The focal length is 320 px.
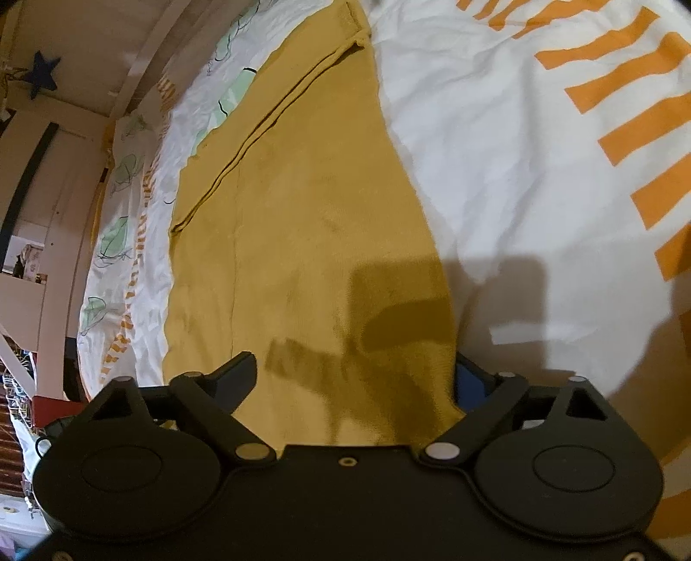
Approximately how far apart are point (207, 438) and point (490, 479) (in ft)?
0.19

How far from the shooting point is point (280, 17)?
37.4 cm

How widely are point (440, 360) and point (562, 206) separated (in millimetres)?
79

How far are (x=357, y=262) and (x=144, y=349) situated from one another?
18.42 inches

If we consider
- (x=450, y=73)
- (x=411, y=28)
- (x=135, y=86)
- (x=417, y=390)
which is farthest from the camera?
(x=135, y=86)

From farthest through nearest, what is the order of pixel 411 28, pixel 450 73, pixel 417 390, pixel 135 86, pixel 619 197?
pixel 135 86, pixel 411 28, pixel 450 73, pixel 417 390, pixel 619 197

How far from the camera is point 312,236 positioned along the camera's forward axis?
0.19m

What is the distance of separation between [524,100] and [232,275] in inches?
9.75

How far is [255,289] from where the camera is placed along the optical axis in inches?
9.02

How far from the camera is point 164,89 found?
84.9 cm

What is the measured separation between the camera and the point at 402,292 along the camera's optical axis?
141 mm

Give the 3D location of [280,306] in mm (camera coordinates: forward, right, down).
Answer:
(201, -44, 14)

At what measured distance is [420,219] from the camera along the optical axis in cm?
14.0

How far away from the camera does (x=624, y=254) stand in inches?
3.29

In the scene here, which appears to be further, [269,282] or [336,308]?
[269,282]

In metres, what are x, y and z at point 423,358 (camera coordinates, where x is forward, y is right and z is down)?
(0.130, 0.031, 0.031)

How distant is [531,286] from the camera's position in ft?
0.35

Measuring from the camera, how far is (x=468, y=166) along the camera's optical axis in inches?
5.31

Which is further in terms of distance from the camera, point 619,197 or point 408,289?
point 408,289

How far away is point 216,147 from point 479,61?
358 millimetres

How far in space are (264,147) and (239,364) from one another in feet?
0.76

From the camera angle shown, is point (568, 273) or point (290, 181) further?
point (290, 181)

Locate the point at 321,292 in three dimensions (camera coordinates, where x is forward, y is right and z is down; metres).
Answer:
(0.175, -0.015, 0.005)
